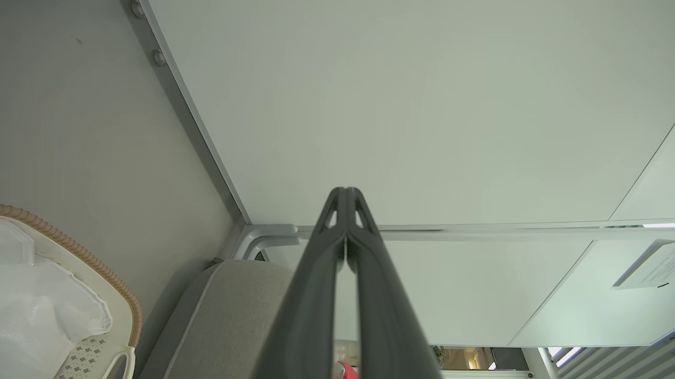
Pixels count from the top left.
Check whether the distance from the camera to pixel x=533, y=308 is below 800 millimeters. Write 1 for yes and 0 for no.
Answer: 0
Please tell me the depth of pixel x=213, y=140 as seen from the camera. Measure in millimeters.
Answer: 695 millimeters
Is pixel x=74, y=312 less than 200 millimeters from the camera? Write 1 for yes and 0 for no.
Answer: 0
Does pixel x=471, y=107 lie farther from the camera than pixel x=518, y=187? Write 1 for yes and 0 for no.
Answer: 0
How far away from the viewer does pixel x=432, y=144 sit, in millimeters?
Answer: 661 millimeters
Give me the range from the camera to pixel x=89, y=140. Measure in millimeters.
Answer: 474 millimeters
